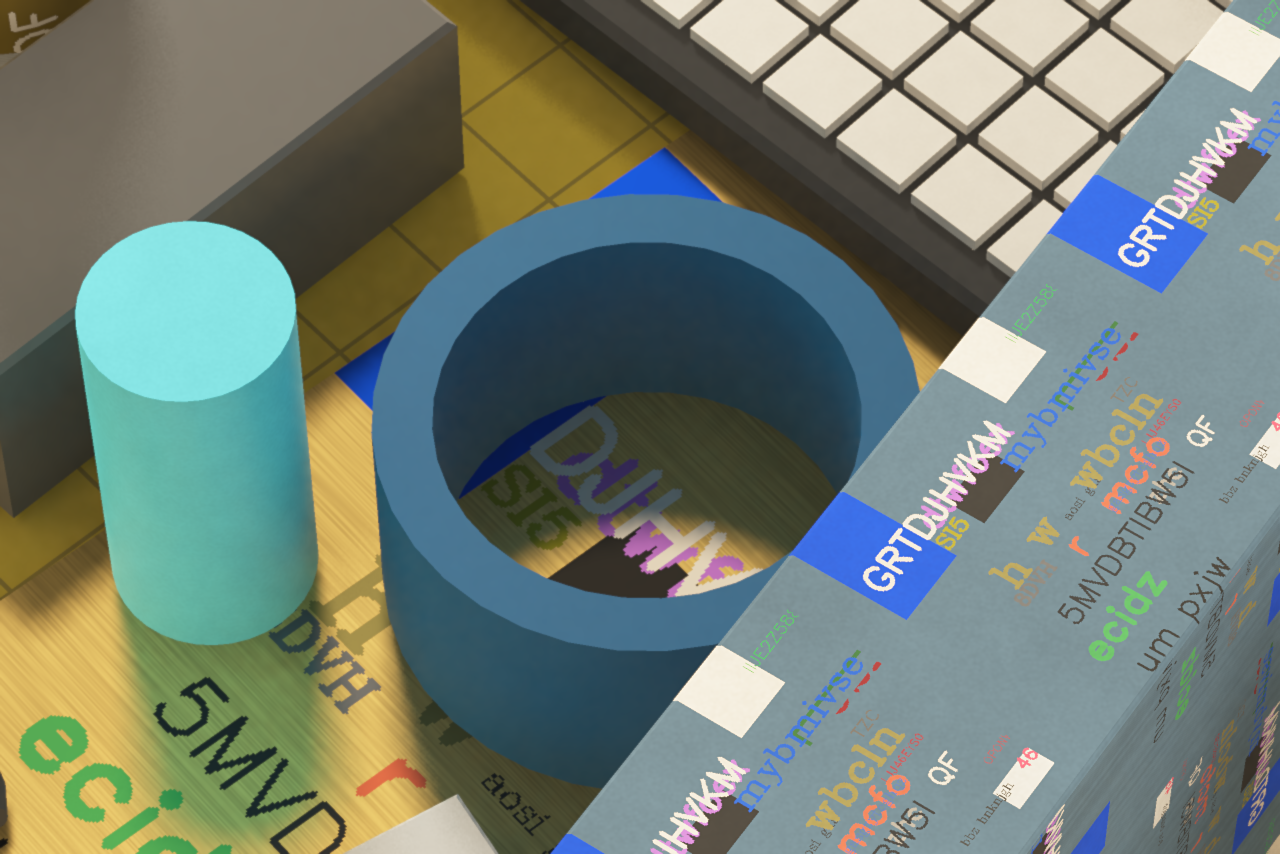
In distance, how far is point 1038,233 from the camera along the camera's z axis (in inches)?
43.43

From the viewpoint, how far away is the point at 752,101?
44.26 inches

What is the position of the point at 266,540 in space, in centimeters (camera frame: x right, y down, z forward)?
(-6.7, 2.0, 105.2)

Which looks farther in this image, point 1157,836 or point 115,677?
point 115,677

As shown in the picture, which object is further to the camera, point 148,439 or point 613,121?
point 613,121

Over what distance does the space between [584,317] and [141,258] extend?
95 millimetres

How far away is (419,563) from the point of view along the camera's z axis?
1.031m

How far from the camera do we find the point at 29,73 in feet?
3.580

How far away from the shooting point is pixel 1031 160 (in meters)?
1.112

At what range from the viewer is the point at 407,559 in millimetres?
1037

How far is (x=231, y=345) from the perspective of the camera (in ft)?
3.328

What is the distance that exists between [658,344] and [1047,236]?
0.725 feet

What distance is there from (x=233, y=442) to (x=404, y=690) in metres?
0.070

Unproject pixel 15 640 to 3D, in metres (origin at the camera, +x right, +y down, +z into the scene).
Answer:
(-0.114, 0.039, 1.074)

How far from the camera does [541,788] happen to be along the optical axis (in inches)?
41.59

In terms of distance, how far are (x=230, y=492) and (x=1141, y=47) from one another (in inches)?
8.30

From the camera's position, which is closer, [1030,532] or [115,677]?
[1030,532]
